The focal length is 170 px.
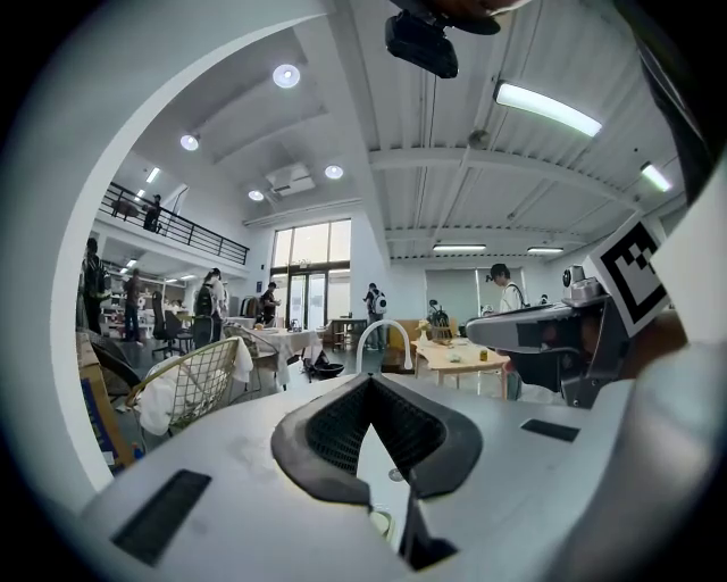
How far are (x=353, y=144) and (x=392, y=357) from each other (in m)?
3.58

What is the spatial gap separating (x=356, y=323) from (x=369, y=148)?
11.139 feet

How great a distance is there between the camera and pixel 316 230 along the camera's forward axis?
5.99m

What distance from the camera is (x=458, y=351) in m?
1.58

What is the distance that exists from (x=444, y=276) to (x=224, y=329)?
515.1 cm

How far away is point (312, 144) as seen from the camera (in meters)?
3.79

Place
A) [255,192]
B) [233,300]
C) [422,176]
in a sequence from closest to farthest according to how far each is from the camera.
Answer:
[422,176] < [255,192] < [233,300]

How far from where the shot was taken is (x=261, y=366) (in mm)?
1499

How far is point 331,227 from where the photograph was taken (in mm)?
5908

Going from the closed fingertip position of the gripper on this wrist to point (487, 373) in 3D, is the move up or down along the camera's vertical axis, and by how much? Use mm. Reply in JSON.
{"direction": "down", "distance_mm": 1469}

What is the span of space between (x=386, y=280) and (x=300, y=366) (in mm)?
3383

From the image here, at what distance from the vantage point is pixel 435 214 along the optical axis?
8.981 ft

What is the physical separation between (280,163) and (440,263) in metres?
5.81

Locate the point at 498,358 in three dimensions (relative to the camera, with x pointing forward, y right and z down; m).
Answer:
(1.179, 1.096, 0.575)

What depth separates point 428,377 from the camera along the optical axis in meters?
2.63

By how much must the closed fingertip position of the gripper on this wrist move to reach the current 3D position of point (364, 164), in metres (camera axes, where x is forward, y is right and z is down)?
(1.396, -0.041, -1.327)

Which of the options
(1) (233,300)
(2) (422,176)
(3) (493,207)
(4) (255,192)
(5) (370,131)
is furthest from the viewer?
(1) (233,300)

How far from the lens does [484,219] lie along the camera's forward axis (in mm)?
2742

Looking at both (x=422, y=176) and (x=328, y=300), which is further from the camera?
(x=328, y=300)

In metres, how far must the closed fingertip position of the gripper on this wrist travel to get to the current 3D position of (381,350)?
4.18

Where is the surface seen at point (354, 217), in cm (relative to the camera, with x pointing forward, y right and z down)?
(551.4, -41.6, -244.7)

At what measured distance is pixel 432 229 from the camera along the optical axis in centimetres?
320.4

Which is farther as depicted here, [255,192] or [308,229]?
[308,229]

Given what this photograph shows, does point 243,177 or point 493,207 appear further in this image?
point 243,177

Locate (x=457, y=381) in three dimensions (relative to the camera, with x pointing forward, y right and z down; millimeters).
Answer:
(2174, 1314, 1337)

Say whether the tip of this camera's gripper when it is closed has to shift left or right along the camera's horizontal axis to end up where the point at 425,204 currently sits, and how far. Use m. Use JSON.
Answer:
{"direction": "right", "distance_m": 0.912}

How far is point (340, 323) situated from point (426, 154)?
3575 millimetres
